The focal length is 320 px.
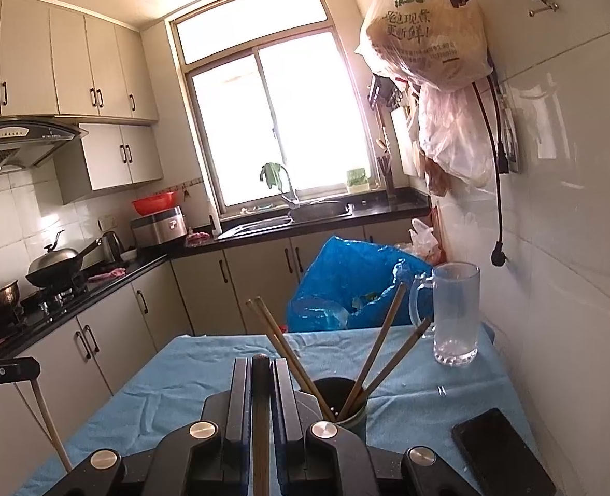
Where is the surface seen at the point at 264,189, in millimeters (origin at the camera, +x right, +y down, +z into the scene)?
(-280, -421, 2233)

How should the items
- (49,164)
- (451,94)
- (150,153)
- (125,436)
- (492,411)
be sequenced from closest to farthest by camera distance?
(492,411)
(125,436)
(451,94)
(49,164)
(150,153)

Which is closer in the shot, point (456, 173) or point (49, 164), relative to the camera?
point (456, 173)

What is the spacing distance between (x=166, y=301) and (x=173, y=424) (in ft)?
4.435

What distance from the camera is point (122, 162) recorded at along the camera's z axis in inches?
69.01

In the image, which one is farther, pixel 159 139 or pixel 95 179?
pixel 159 139

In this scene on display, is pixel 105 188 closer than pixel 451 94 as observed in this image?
No

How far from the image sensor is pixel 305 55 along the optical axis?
1919 millimetres

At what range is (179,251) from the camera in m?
1.731

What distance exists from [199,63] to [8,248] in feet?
5.990

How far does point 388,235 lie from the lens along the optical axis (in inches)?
59.26

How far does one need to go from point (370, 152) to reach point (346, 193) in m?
0.326

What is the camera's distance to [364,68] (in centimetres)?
181.3

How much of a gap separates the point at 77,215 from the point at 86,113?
678 mm

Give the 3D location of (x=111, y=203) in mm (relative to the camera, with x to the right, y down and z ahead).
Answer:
(-1366, -356, 1970)

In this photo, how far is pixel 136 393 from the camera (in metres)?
0.508

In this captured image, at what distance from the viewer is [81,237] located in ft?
5.464

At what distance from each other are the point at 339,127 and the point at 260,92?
1.965 feet

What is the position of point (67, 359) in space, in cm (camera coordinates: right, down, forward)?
(-90.7, 41.6, 91.8)

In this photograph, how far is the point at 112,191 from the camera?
1.823 meters

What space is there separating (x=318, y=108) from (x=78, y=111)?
58.74 inches

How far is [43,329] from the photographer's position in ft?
2.767

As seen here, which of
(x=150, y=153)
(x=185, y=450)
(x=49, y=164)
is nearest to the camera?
(x=185, y=450)
